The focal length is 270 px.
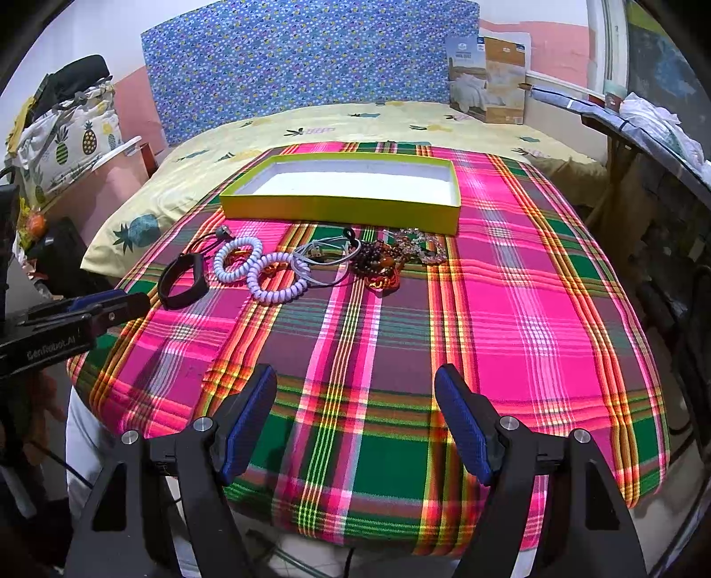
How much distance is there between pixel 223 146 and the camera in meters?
0.91

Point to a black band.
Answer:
(183, 280)

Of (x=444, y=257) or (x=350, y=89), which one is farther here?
(x=350, y=89)

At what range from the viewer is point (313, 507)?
4.28 inches

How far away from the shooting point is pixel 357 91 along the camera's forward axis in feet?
4.03

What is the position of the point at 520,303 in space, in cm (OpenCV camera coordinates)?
(13.7, 0.4, 19.7)

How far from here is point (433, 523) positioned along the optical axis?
99mm

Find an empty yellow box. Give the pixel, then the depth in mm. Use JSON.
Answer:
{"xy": [337, 209], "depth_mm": 270}

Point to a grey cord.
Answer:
(325,260)

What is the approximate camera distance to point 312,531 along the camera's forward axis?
0.10m

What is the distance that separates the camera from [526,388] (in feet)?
0.48

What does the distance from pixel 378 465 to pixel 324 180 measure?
0.36m

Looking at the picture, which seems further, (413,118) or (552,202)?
(413,118)

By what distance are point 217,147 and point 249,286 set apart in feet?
3.45

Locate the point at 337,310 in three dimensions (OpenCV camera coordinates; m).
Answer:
(-0.012, 0.009, 0.204)

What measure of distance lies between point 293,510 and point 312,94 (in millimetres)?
1657

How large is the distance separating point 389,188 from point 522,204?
19.1 centimetres

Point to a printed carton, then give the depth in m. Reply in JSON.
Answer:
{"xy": [487, 83], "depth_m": 0.943}

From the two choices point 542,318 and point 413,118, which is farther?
point 413,118

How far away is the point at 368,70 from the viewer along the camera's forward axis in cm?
113.5

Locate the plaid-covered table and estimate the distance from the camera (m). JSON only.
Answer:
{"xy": [511, 276], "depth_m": 0.220}

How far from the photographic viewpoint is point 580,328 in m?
0.17
